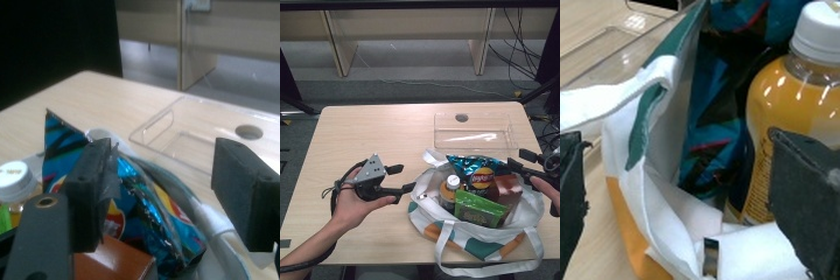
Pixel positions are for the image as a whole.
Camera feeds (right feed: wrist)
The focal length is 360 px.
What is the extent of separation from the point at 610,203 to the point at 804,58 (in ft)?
0.615

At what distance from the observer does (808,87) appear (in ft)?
0.564

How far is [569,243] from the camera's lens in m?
0.078

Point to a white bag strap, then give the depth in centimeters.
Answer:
[590, 107], 18.8 centimeters

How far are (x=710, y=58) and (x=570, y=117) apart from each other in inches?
3.78

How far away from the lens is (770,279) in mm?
181

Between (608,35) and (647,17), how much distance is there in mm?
86

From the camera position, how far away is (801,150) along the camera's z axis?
0.094 m

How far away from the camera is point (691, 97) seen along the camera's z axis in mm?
247

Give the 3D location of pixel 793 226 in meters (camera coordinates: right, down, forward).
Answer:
(0.023, 0.022, 0.095)

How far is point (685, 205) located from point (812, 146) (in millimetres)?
152

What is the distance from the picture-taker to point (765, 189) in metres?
0.214

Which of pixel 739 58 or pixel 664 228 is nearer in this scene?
pixel 664 228

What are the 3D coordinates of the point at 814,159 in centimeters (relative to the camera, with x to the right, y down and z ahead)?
(2.7, 0.5, 8.8)

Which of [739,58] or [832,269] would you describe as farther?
[739,58]

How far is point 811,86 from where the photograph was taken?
172 millimetres

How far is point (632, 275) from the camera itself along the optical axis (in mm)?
240

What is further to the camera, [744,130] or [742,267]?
[744,130]
